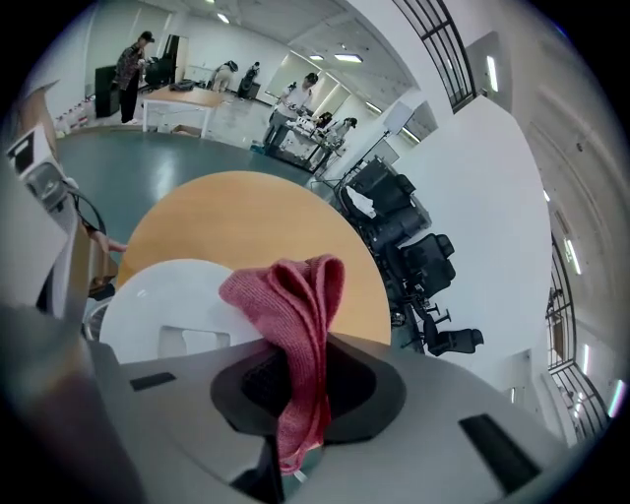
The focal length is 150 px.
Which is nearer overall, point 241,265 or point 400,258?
point 241,265

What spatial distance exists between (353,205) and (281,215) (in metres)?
1.511

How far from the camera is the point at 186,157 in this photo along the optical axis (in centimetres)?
125.8

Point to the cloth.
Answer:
[292,325]

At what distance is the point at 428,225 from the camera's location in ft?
6.111

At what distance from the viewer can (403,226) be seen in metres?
1.890

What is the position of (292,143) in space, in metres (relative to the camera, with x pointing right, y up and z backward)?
(-0.337, 2.078, -2.265)

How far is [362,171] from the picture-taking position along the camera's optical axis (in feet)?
7.460

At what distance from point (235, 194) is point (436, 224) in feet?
9.254

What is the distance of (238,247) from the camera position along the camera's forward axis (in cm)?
40.2

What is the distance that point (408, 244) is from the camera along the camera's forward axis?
2188mm

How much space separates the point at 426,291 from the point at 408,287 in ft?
1.084

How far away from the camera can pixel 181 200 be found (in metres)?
0.351

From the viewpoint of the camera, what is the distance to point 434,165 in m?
1.951

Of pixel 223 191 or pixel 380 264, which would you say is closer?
pixel 223 191

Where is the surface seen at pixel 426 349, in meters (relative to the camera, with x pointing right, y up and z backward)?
(2.082, -1.641, -2.056)

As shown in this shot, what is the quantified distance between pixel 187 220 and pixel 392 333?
8.094ft

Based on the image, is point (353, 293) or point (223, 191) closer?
point (223, 191)

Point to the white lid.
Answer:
[161, 300]
